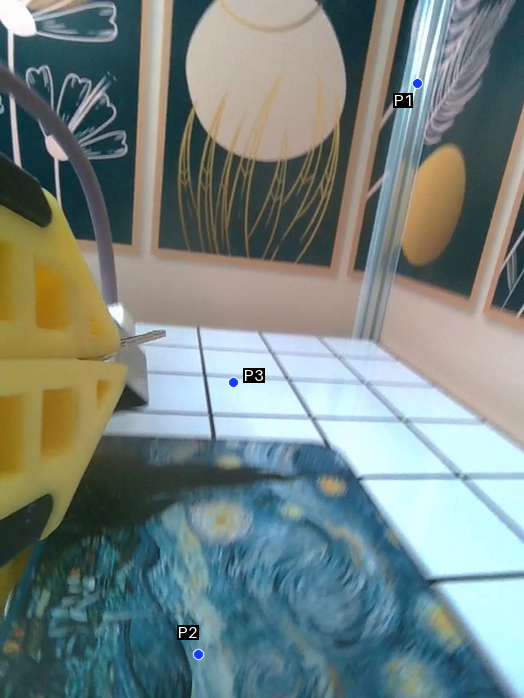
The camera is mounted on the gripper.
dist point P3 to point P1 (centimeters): 58.4
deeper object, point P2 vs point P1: point P1
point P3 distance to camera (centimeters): 49.0
